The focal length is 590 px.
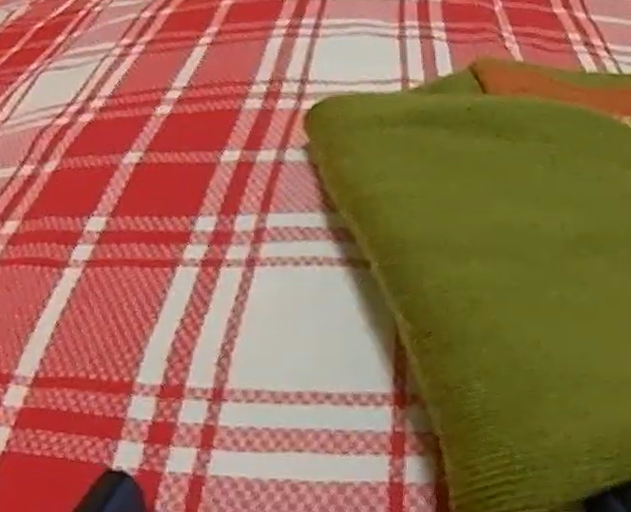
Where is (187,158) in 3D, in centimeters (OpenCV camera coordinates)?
(-5.0, -3.9, 22.2)

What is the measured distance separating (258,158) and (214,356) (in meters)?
0.093

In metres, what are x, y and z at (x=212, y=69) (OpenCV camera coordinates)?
(-0.052, -0.094, 0.278)

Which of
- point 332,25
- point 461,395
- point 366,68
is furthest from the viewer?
point 332,25

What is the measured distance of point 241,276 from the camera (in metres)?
0.170

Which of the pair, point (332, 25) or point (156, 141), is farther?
point (332, 25)

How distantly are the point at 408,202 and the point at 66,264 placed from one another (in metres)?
0.114

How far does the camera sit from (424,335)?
12.8 centimetres

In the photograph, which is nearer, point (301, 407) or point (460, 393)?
point (460, 393)

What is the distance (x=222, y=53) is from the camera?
29.0 cm

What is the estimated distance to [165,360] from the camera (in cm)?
15.0

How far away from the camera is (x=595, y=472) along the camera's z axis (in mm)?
92

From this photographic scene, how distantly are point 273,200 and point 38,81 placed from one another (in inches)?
8.05

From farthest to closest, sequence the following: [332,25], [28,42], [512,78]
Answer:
[28,42] > [332,25] > [512,78]

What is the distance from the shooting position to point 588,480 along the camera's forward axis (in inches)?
3.62

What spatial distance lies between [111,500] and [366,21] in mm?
278

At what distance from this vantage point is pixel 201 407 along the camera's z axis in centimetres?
13.8

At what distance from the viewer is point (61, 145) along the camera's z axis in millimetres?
244

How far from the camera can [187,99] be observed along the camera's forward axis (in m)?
0.258

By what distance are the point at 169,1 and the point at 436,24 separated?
7.42 inches

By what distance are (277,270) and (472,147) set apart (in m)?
0.071

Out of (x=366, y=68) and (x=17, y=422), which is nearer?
(x=17, y=422)

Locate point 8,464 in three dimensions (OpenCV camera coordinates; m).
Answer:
(-0.081, 0.052, 0.129)
